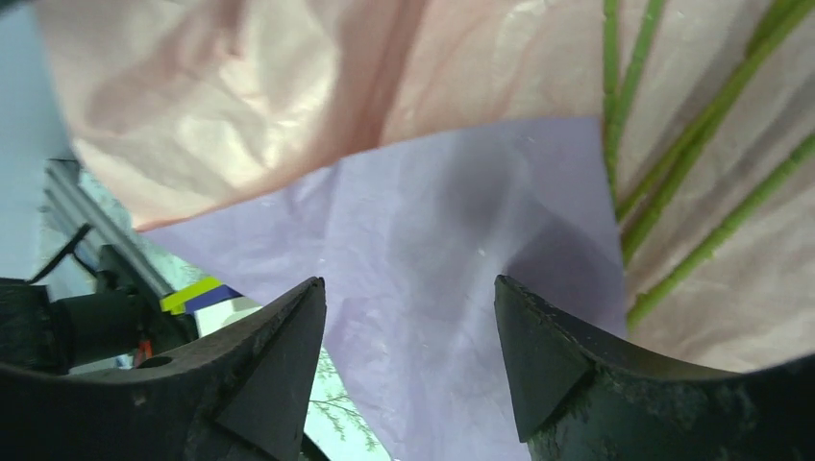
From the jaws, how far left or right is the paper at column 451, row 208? Right 0.7 in.
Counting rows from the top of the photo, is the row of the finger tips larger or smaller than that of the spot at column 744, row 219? Larger.
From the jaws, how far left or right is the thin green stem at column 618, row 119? Right 3.2 in.
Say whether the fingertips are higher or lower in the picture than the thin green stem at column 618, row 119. Lower.
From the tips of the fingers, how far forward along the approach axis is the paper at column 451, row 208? Around 1.4 in.
